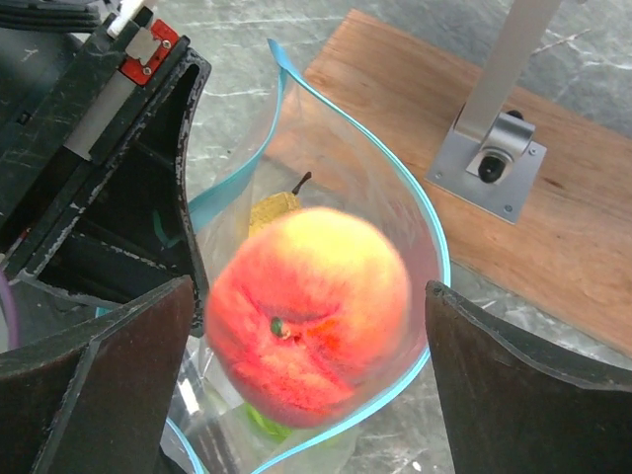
distance pixel (445, 201) and the metal post at (499, 148)
Tell me briefly.
Around 2.8 inches.
Given the wooden board at (578, 227) and pixel (108, 42), return the one farther from the camera. Tell me briefly.
The more distant is the wooden board at (578, 227).
What's the distance from my viewpoint to the metal post at (499, 148)? Tell me briefly.
I'd say 15.1 inches.
